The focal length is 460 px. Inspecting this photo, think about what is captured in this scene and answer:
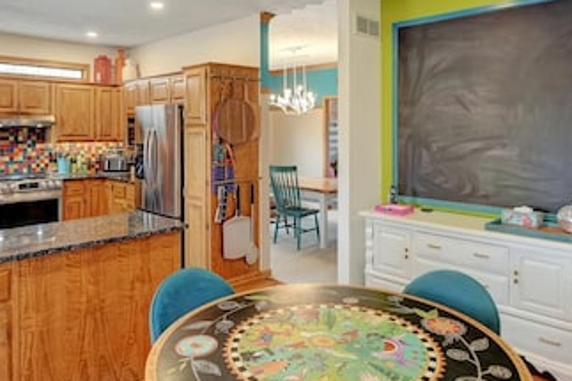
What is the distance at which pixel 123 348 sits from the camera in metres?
2.69

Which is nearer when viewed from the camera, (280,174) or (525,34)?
(525,34)

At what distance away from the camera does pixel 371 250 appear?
358cm

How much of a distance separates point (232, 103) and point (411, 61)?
169cm

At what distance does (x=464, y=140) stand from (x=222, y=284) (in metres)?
2.16

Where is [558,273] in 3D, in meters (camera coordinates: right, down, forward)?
(1.57, 0.46, 2.72)

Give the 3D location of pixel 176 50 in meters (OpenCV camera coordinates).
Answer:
(-1.36, -1.75, 5.54)

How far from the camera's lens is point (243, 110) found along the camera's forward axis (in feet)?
14.4

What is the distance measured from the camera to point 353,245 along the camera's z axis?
149 inches

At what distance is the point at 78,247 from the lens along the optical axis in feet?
7.88

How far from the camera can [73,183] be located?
5.45m

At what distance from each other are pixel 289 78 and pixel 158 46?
10.0 feet

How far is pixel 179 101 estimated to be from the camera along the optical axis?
4.56m

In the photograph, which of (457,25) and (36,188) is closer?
(457,25)

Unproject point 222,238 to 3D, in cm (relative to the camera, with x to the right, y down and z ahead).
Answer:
(-59, 41, 442)

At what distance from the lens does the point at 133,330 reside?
2.71m

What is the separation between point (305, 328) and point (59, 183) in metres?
4.49

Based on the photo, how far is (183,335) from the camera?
171cm

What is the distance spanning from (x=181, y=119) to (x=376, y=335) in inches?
132

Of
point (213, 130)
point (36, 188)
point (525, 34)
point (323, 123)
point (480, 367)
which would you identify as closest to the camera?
point (480, 367)

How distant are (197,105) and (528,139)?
2820 millimetres

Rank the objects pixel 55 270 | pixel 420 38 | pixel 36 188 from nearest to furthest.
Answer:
1. pixel 55 270
2. pixel 420 38
3. pixel 36 188
